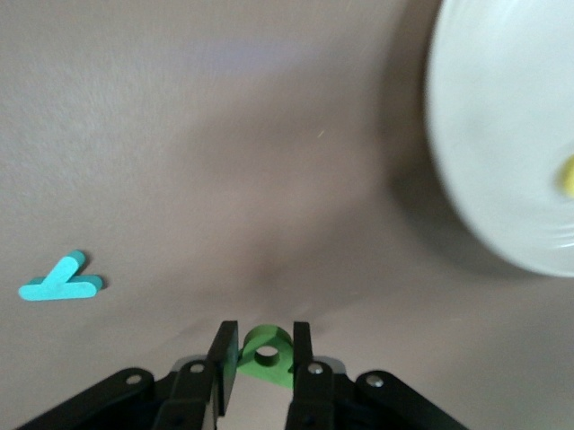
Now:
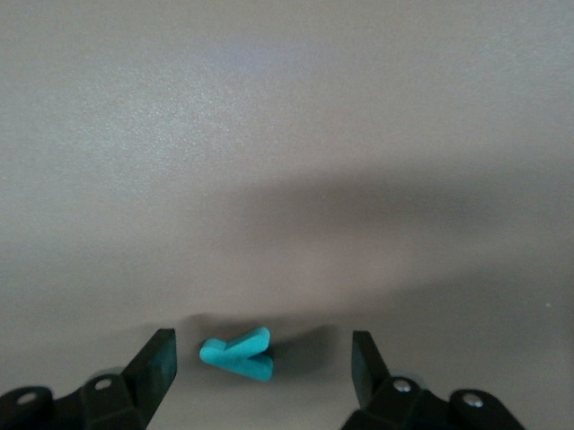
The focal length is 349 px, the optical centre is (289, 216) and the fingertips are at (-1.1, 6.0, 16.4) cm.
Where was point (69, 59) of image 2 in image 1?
out of view
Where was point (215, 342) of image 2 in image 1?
[33, 279]
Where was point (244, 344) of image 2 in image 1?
[55, 270]
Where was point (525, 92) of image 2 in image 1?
out of view
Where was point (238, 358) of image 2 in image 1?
[58, 285]
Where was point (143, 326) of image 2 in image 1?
out of view
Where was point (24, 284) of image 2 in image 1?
out of view
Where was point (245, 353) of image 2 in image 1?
[63, 278]
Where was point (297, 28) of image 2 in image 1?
out of view
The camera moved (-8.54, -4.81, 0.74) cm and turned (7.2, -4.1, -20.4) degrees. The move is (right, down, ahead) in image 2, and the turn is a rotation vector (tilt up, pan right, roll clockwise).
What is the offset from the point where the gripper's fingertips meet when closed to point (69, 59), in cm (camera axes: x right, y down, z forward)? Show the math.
Match in image 1: out of view, so can't triangulate
Depth by eye ≈ 15.2 cm
Right of the camera ≈ -9.7 cm
Down from the camera ≈ -7.0 cm
From the fingertips = (right, down, depth) − fingertips = (-9.7, -7.0, 15.2) − (-1.1, 6.0, 16.4) = (-8.6, -13.0, -1.2) cm
Between the fingers? no
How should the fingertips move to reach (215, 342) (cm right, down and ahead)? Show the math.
Match in image 1: (33, 279)
Lens distortion: small
With the camera's turn undone = (33, 279) rotated by (-7.2, 4.1, 20.4) degrees = (53, 233)
Shift in x = 53 − 215 = -162 px
Pixels from centre = 53 − 289 = -236 px
Depth = (focal length × move right − pixels from centre × move ahead) / shift = (349 × (-8.54) − (-236) × 0.74) / (-162) = (-2980.46 − (-174.64)) / (-162) = -2805.82 / (-162) = 17.3 cm
Right of the camera = (x − centre x) × depth / focal length = (215 − 289) × 17.3 / 349 = -3.7 cm
Down from the camera = (y − centre y) × depth / focal length = (342 − 216) × 17.3 / 349 = 6.2 cm
From the fingertips = (right, down, depth) − fingertips = (-3.7, 6.2, 17.3) − (-1.1, 6.0, 16.4) = (-2.6, 0.2, 0.9) cm
Between the fingers? maybe
